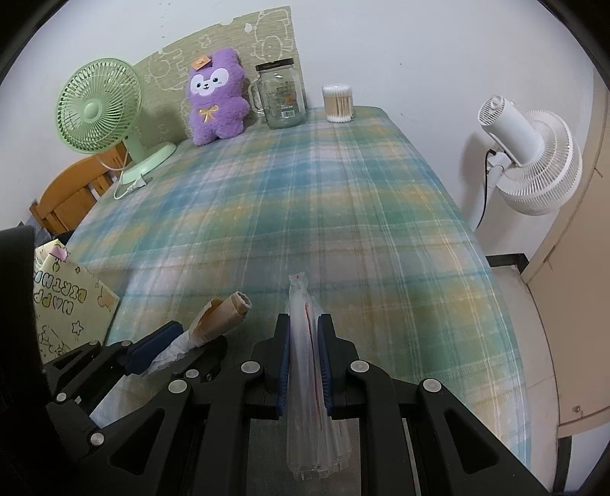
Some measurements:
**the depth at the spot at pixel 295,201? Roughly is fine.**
The spot at pixel 295,201 sits about 0.24m away.

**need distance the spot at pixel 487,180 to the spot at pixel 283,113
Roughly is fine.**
Roughly 0.48m in a straight line.

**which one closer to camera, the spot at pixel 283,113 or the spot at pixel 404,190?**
the spot at pixel 404,190

